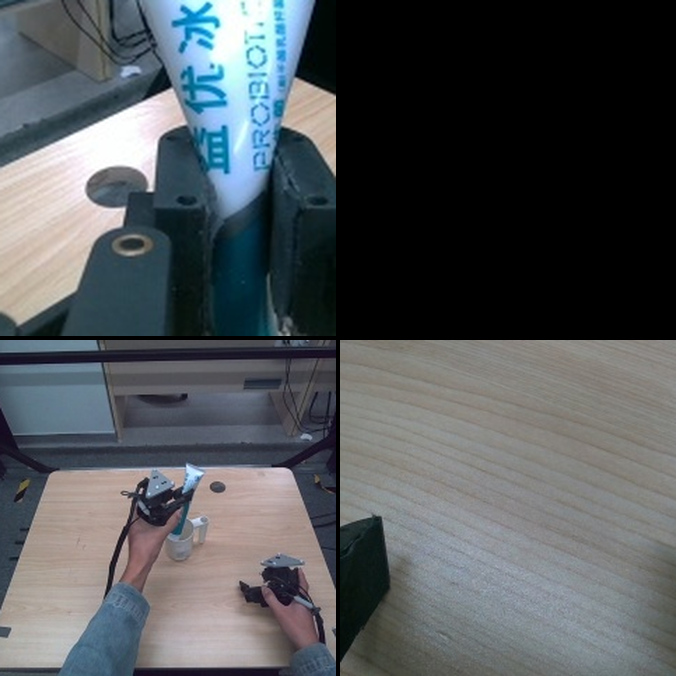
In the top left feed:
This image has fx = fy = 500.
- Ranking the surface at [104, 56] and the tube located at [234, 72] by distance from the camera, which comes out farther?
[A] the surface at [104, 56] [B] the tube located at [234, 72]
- A
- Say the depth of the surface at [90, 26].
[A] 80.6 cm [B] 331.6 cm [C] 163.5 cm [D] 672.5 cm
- C
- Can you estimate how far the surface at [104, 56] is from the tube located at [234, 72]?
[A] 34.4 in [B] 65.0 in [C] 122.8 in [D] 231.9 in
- B
